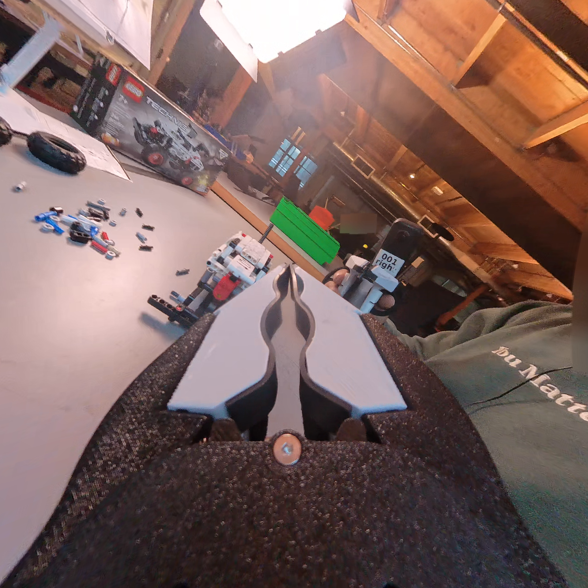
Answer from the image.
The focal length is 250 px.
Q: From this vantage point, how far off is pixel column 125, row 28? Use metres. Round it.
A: 0.37 m
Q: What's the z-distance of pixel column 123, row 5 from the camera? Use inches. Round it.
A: 14 in
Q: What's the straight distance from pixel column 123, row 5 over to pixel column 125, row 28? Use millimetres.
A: 26 mm
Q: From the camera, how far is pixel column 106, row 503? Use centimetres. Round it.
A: 5 cm
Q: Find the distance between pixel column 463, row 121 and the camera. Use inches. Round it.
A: 129 in
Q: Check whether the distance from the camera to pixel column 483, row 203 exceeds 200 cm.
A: yep
